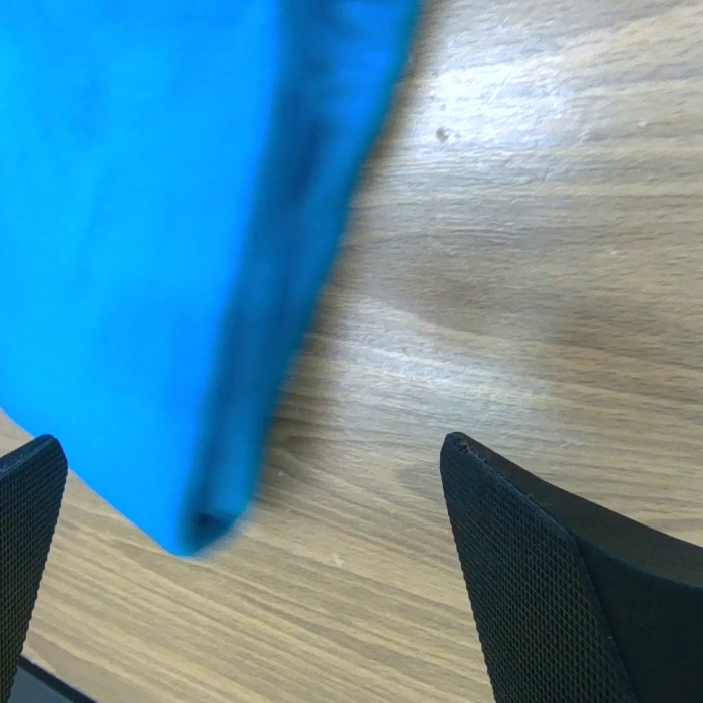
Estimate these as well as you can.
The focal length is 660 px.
- the blue cloth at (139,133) separation from fingertips: 5.0 in
